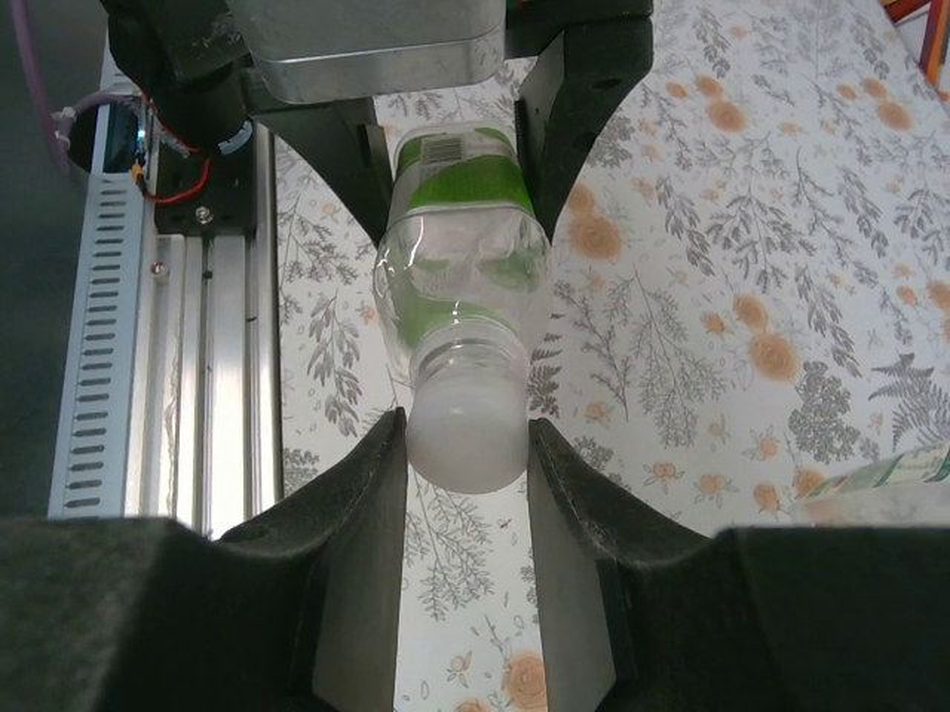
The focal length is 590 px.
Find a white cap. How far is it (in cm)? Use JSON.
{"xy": [466, 436], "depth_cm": 13.7}
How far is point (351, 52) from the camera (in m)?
0.091
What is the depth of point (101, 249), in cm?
41.5
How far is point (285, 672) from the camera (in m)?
0.061
